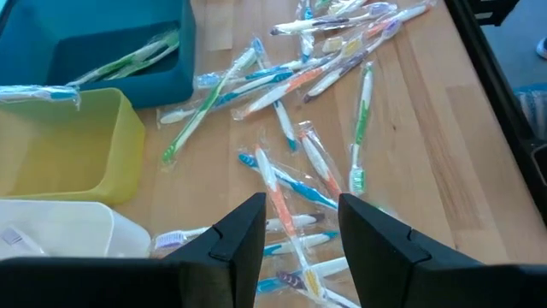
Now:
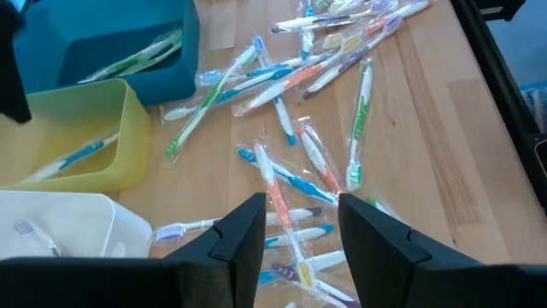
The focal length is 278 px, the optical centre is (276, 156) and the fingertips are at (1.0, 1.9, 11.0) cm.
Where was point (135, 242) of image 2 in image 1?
[133, 251]
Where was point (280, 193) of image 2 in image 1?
[283, 199]
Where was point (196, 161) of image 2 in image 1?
[194, 166]
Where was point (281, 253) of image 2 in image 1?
[286, 261]
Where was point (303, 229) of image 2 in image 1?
[307, 236]
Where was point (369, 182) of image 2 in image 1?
[372, 188]
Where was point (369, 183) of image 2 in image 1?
[372, 189]
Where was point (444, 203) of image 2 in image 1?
[446, 208]
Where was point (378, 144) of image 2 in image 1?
[379, 148]
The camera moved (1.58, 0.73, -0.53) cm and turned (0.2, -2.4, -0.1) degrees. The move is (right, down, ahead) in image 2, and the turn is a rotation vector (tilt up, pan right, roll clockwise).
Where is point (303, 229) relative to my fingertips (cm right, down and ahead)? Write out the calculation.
Same point in image 1: (307, 236)
Lens distortion: small
Without the rotation = (307, 236) rotated by (-0.2, 2.4, 0.1) degrees = (319, 238)
Disparity in x = 319 - 303 = 16 px
Pixels from centre = 319 - 276 = 43 px
Depth = (focal length · move right - pixels from centre · move ahead) / disparity = (278 · 1.58 - 43 · (-0.53)) / 16 = (439.24 - (-22.79)) / 16 = 462.03 / 16 = 28.9 cm
Right of the camera = (x - centre x) · depth / focal length = (303 - 276) · 28.9 / 278 = 2.8 cm
Down from the camera = (y - centre y) · depth / focal length = (229 - 156) · 28.9 / 278 = 7.6 cm
From the fingertips = (right, down, depth) - fingertips = (2.8, 7.6, 28.9) - (1.0, 1.9, 11.0) = (1.8, 5.7, 17.9) cm
Between the fingers? no
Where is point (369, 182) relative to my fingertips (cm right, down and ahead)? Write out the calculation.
Same point in image 1: (372, 188)
Lens distortion: small
Without the rotation = (372, 188) rotated by (-0.2, 2.4, 0.1) degrees = (385, 190)
Disparity in x = 385 - 369 = 16 px
Pixels from centre = 385 - 276 = 109 px
Depth = (focal length · move right - pixels from centre · move ahead) / disparity = (278 · 1.58 - 109 · (-0.53)) / 16 = (439.24 - (-57.77)) / 16 = 497.01 / 16 = 31.1 cm
Right of the camera = (x - centre x) · depth / focal length = (369 - 276) · 31.1 / 278 = 10.4 cm
Down from the camera = (y - centre y) · depth / focal length = (182 - 156) · 31.1 / 278 = 2.9 cm
From the fingertips = (right, down, depth) - fingertips = (10.4, 2.9, 31.1) - (1.0, 1.9, 11.0) = (9.4, 1.0, 20.1) cm
Between the fingers? no
